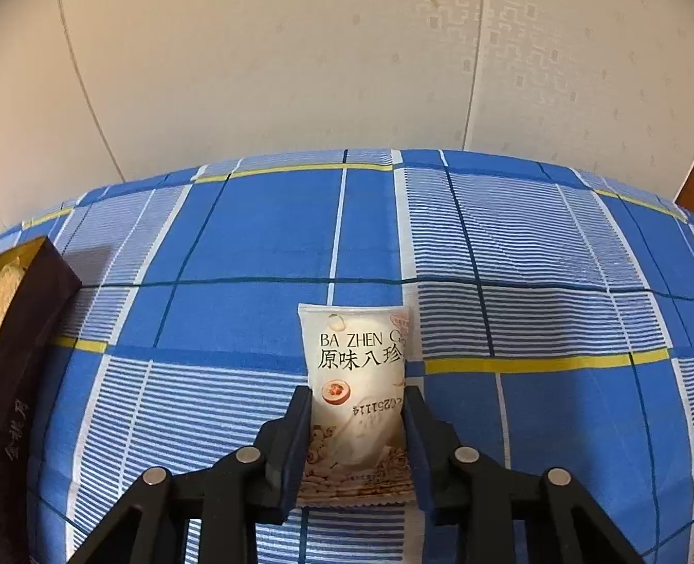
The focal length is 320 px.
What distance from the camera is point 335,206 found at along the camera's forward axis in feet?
0.673

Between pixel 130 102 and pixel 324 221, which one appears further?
pixel 130 102

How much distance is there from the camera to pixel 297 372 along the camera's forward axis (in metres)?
0.135

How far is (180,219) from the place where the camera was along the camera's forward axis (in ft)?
0.708

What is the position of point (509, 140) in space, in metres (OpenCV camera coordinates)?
(0.163, -0.149, 0.270)

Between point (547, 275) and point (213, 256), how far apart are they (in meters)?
0.203

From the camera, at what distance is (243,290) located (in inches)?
6.58

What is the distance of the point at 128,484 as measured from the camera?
0.100 meters

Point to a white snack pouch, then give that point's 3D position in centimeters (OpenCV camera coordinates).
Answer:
(355, 368), at (0.4, 3.6, 12.7)

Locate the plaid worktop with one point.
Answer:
[569,286]

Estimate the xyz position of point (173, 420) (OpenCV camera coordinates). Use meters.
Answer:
(-0.082, 0.063, 0.122)

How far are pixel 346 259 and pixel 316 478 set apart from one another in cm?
11.3

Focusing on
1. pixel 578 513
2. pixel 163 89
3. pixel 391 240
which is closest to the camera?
pixel 578 513

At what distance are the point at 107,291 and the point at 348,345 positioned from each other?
179 millimetres

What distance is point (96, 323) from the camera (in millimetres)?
161

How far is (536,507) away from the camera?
58mm

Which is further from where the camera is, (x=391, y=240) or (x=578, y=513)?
(x=391, y=240)

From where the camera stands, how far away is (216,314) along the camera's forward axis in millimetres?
158

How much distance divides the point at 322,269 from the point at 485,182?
5.66 inches
